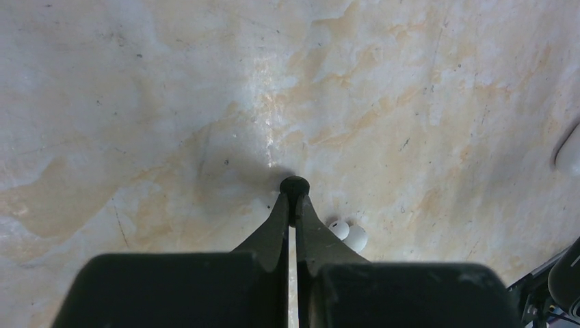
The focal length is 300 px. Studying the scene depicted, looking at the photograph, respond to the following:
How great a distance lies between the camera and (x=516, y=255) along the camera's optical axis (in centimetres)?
35.3

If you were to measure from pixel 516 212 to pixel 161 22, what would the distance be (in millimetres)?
369

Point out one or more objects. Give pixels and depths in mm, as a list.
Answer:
- marbled table [137,102]: 117 mm
- black bud [294,185]: 156 mm

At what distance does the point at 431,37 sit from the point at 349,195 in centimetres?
11.0

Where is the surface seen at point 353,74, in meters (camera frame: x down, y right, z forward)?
(-0.049, 0.032, 0.162)

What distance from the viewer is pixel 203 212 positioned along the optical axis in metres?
0.144

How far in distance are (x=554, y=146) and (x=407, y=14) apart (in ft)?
0.865

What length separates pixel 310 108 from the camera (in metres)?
0.156

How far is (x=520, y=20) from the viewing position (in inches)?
8.55

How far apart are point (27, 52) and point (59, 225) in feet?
0.213

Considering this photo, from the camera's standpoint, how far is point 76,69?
10.5 cm

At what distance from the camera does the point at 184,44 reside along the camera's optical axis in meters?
0.119

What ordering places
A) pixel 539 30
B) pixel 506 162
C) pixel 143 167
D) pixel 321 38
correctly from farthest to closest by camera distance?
pixel 506 162
pixel 539 30
pixel 321 38
pixel 143 167

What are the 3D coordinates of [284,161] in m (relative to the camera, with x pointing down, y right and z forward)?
(-0.001, -0.006, 0.158)

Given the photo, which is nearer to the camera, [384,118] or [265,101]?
[265,101]

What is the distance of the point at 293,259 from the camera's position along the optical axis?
0.091 m

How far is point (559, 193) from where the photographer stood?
0.357 m

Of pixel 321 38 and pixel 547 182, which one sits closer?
pixel 321 38
